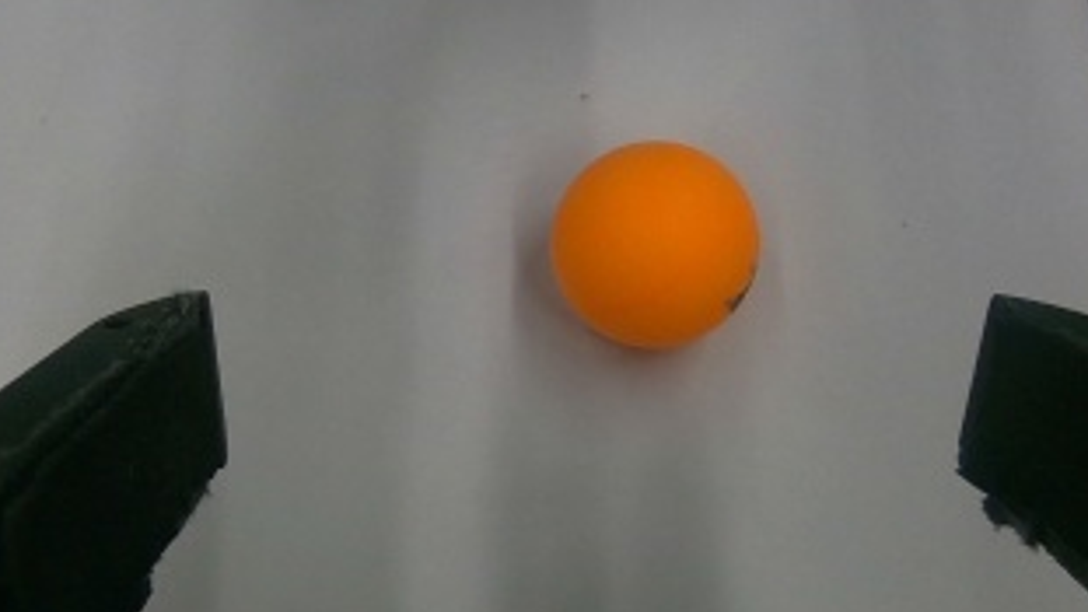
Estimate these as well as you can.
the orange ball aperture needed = 38 millimetres
